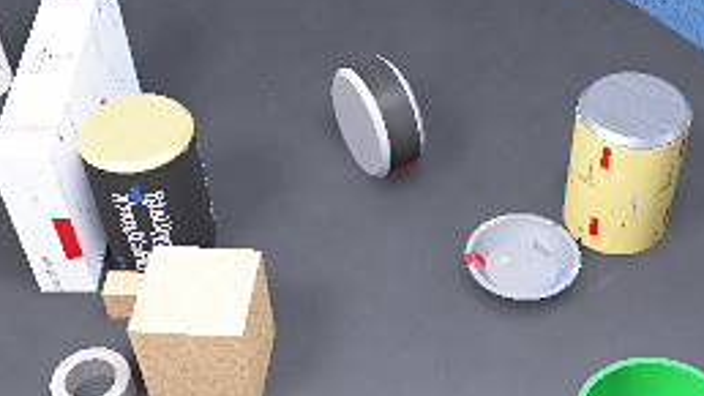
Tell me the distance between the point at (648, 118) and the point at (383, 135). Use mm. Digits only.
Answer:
184
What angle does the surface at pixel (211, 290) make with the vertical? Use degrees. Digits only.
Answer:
90
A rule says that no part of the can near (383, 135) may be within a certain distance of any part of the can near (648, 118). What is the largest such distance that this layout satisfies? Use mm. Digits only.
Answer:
107
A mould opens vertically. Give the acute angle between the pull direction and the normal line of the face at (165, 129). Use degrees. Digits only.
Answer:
1
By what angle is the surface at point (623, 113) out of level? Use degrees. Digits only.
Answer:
0
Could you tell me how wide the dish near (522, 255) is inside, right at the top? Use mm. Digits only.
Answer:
70
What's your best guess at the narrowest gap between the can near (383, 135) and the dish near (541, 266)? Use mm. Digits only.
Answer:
72
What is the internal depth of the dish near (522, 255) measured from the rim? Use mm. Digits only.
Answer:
13
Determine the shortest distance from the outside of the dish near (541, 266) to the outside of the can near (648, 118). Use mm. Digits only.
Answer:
9
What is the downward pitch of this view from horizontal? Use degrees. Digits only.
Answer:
45
